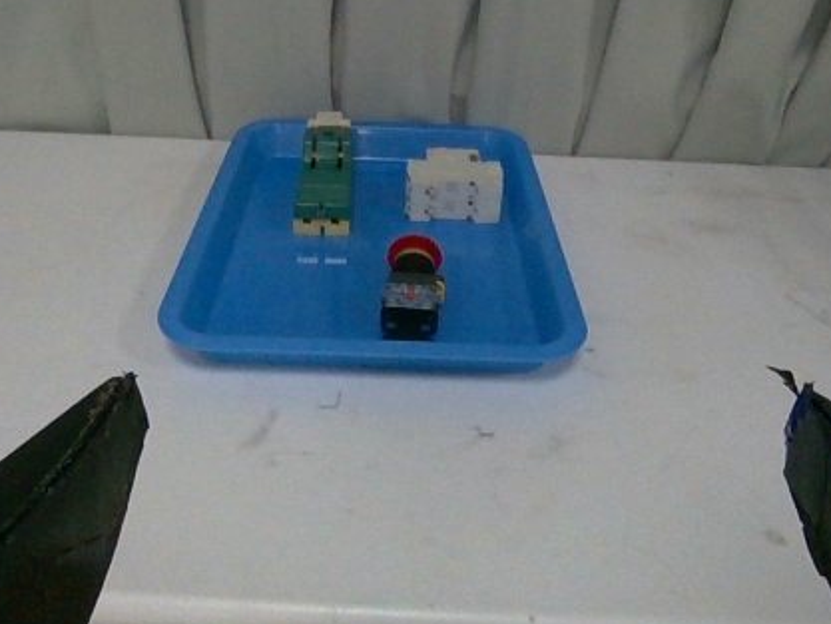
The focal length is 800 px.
Q1. What is the separation between the fingertips and the button seen at (413, 288)?
A1. ~15.9 in.

